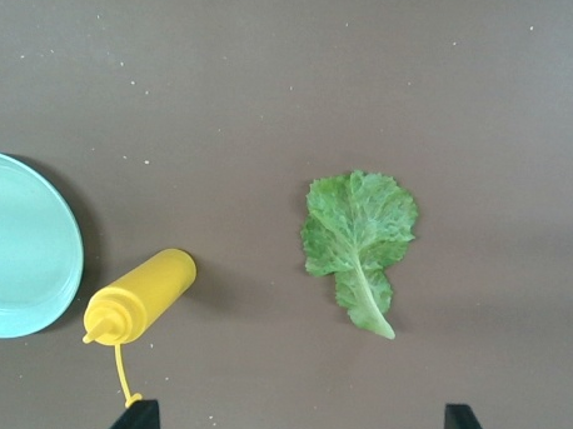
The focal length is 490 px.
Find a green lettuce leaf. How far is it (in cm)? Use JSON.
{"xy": [362, 214], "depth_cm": 47.9}
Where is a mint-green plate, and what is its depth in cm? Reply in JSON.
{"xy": [8, 242], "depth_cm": 50.9}
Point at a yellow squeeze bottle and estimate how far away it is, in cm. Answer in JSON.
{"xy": [125, 308], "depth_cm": 36.8}
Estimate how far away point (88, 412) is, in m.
0.560
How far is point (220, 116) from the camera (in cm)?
47.8
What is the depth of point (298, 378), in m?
0.542
